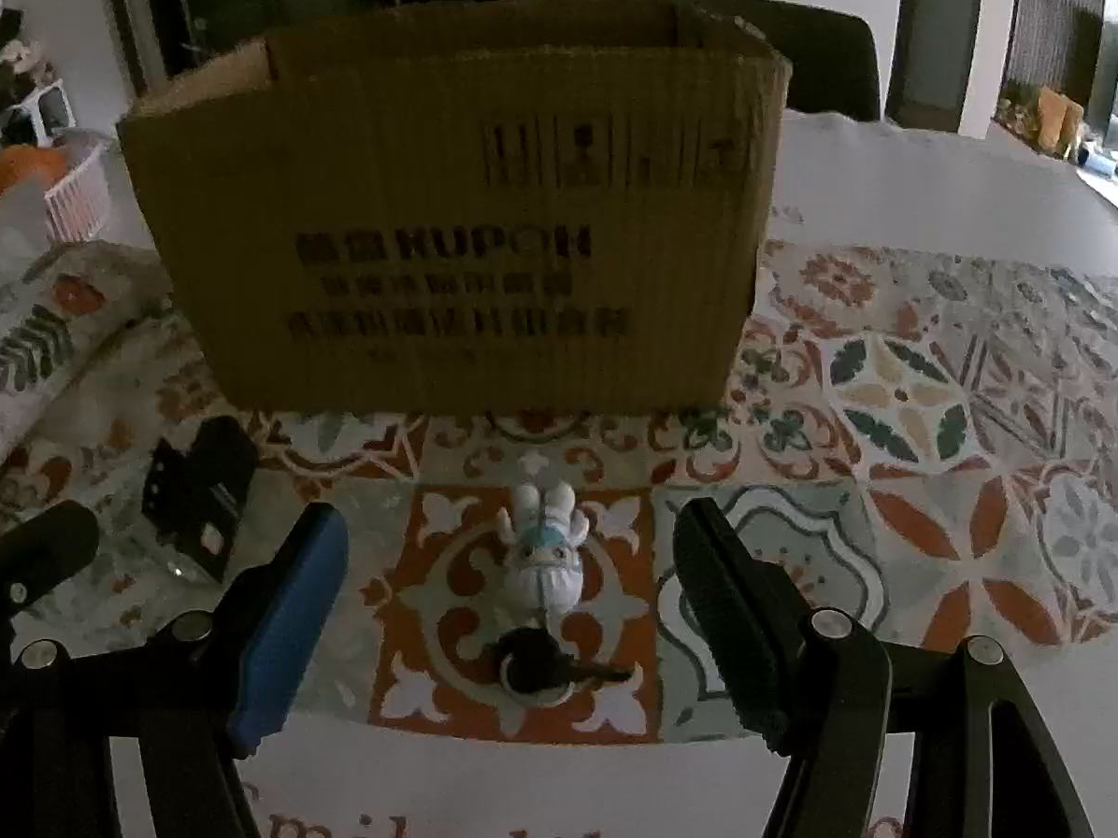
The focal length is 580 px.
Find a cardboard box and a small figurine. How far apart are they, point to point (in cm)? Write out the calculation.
Cardboard box: pixel (434, 206), depth: about 17.8 cm
Small figurine: pixel (543, 565), depth: about 16.8 cm
Difference in the image plane: about 11.6 cm
Depth difference = 17.8 - 16.8 = 1.0 cm
Straight-line distance = sqrt(difference in the image plane^2 + depth difference^2) = sqrt(11.6^2 + 1.0^2) = 11.6 cm
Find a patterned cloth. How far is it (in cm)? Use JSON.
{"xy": [958, 447], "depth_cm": 20.8}
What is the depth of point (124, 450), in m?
0.246
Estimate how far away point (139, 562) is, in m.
0.198
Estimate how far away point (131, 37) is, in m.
1.220
